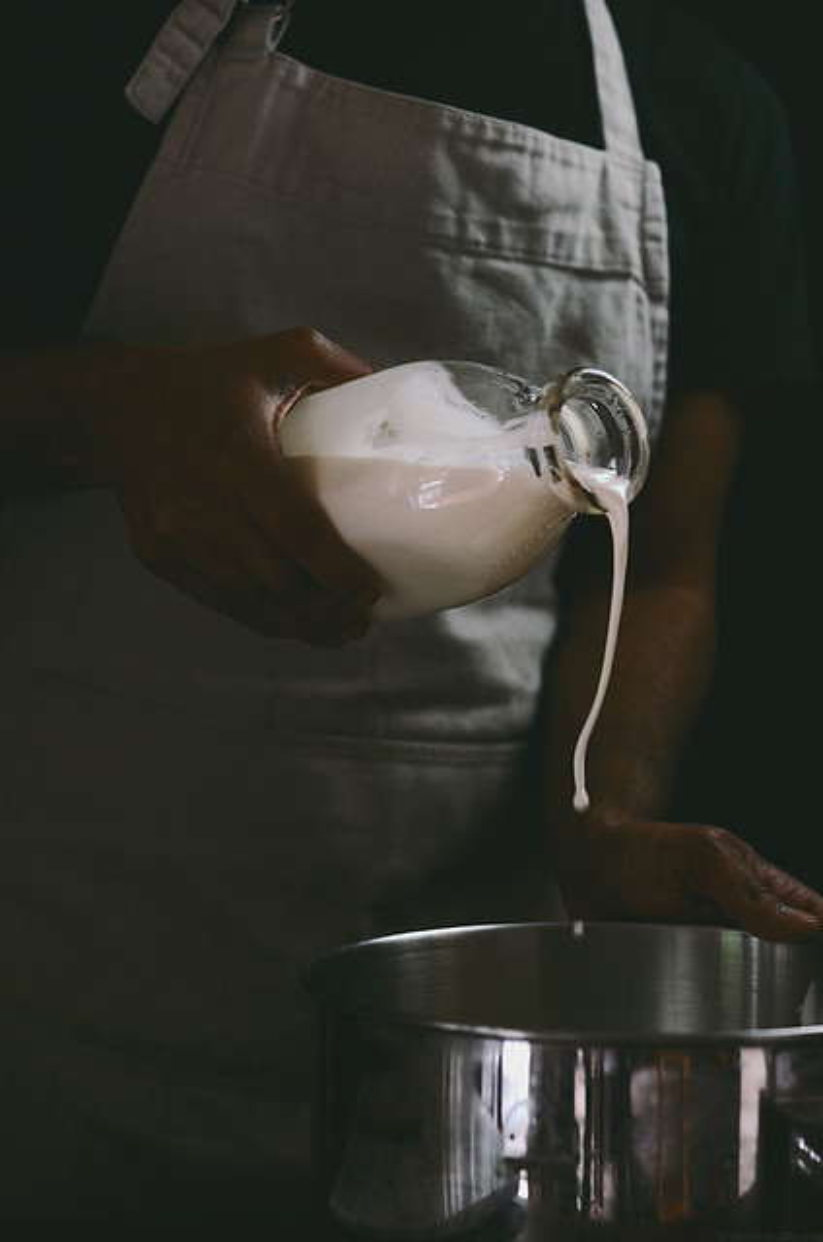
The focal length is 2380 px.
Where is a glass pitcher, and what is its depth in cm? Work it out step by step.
Location: (462, 470)
Endpoints: (311, 490), (645, 447)
Span in the image = sqrt((645 - 311)^2 + (490 - 447)^2) = 337 px
Physical span ≈ 13.5 cm
Depth = focal length * physical span / span in the image = 2380 * 13.5 / 337 = 95.3 cm
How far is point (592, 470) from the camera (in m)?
0.941
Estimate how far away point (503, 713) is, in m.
1.313
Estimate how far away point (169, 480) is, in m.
0.983
